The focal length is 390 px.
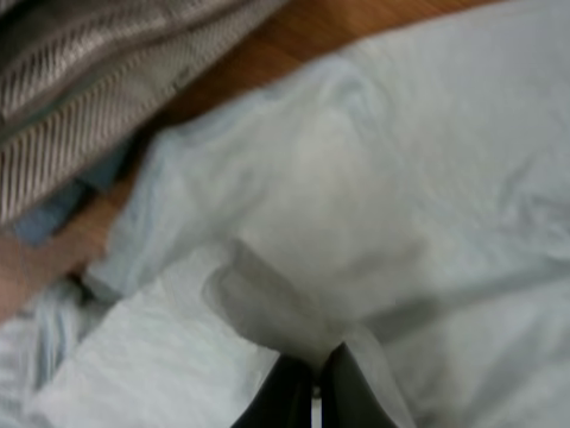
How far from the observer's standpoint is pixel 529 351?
0.809 ft

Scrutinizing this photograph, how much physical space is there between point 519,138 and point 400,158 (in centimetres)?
8.5

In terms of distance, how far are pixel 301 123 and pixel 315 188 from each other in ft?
0.119

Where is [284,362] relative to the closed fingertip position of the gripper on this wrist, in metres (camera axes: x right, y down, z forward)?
(-0.008, -0.005, -0.019)

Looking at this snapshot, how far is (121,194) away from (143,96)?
0.193ft

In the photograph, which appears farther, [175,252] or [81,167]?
[175,252]

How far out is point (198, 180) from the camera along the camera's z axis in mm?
199

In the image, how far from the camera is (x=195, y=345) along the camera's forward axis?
202 mm

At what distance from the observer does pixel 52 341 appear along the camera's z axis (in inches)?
7.44

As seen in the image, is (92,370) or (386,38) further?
(386,38)

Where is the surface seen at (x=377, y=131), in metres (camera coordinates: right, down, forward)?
(0.053, -0.047, 0.218)

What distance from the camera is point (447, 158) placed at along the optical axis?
0.226 meters

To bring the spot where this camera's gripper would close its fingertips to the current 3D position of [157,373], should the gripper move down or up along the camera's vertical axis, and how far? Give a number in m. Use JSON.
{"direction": "down", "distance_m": 0.046}

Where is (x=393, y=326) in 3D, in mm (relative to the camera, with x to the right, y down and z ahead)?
(66, 68, 228)

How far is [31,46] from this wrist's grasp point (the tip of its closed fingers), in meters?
0.119

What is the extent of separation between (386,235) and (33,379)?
19.1cm

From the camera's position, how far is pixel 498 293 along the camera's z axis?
239 mm

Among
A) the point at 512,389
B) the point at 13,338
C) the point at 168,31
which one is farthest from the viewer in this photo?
the point at 512,389

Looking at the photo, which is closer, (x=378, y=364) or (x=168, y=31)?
(x=168, y=31)

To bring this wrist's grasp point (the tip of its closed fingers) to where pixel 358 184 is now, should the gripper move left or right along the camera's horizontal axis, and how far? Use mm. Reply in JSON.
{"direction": "right", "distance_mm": 34}

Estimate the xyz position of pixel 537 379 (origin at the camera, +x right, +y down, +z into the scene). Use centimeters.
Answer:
(17.5, 11.5, 24.9)

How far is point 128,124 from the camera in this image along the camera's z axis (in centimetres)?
16.0

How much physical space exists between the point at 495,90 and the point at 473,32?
38mm

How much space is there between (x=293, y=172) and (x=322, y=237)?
3.9cm

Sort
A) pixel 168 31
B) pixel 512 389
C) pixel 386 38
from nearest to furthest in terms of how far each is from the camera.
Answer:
pixel 168 31 < pixel 386 38 < pixel 512 389

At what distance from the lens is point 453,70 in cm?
22.3

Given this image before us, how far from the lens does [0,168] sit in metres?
0.136
